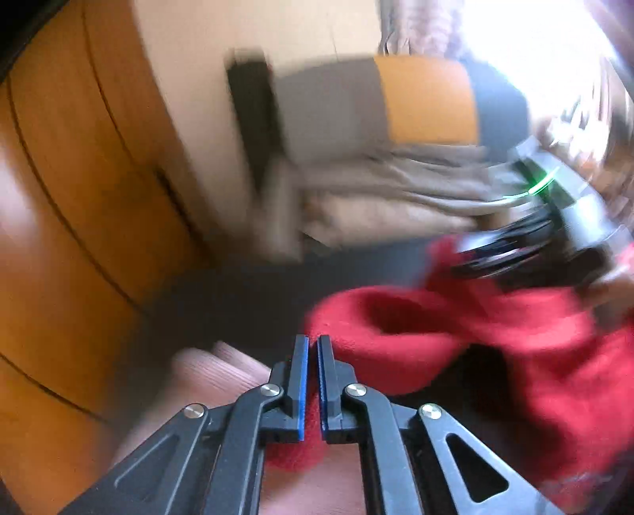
Q1. Could you check which is nearer to the camera, the spot at (275,146) or the spot at (119,191)?
A1. The spot at (119,191).

Q2. Taking depth into account, what's the distance between the spot at (165,145) and the spot at (119,191)?
A2. 36.5 centimetres.

Q3. how far apart the spot at (275,146) and the spot at (132,163)
A3. 53.2 centimetres.

Q4. Next, the distance between the spot at (369,189) and the spot at (238,411).
A4. 71.8 centimetres.

